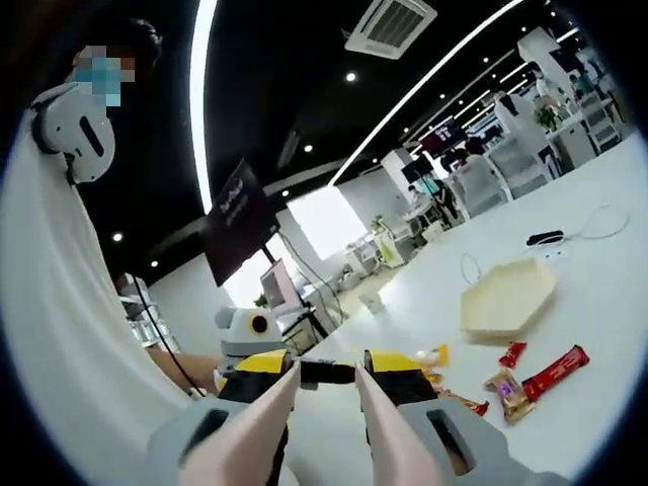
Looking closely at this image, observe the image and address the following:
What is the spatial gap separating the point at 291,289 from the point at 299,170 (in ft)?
13.108

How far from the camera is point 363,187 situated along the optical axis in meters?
5.503

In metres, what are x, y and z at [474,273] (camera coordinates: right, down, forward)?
(0.388, 0.059, 0.469)

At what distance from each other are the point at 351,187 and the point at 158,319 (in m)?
5.192

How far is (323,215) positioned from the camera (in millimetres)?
5414

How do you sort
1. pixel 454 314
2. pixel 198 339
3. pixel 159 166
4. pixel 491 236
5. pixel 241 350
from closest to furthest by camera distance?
1. pixel 241 350
2. pixel 454 314
3. pixel 491 236
4. pixel 159 166
5. pixel 198 339

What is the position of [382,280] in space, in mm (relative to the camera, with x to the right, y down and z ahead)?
(1001, 540, 3812)

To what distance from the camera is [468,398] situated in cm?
18.3

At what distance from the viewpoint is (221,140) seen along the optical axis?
234.0 centimetres

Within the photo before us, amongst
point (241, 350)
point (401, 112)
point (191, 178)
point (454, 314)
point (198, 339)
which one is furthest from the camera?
point (401, 112)

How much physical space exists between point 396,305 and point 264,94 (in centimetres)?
270.3

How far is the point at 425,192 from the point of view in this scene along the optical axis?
12.440 ft

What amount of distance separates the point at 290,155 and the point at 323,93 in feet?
4.690

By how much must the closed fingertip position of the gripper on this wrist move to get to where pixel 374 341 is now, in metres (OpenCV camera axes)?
(0.108, 0.176, 0.380)

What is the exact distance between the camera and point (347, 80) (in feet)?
7.846

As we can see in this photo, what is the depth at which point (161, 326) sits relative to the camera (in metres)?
2.240

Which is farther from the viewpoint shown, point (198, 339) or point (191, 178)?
point (198, 339)

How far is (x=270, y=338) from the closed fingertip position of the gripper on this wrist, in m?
0.159

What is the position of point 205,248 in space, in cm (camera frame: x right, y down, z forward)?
(-69.1, -1.6, 107.1)

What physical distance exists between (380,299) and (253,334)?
53.2 centimetres

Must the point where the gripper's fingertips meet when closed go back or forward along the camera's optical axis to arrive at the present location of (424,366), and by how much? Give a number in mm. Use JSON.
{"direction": "forward", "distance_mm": 168}

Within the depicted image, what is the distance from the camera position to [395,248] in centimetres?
377.3

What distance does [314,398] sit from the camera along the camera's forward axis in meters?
0.396

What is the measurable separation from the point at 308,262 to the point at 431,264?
433.1 cm

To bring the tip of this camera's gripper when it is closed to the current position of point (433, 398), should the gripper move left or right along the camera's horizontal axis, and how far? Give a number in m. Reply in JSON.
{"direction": "right", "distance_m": 0.027}

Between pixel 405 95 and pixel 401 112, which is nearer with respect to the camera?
pixel 405 95

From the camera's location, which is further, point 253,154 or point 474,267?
point 253,154
